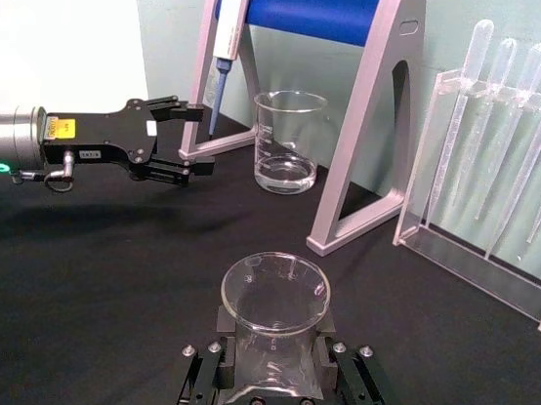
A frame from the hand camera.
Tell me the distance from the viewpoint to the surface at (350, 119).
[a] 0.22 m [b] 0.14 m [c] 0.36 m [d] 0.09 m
c

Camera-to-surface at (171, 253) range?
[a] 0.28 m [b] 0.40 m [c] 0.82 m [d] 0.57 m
b

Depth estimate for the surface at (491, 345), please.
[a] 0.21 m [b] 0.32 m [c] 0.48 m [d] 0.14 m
b

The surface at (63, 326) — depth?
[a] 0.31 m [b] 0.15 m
a

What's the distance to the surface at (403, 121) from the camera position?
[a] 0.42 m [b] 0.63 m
a

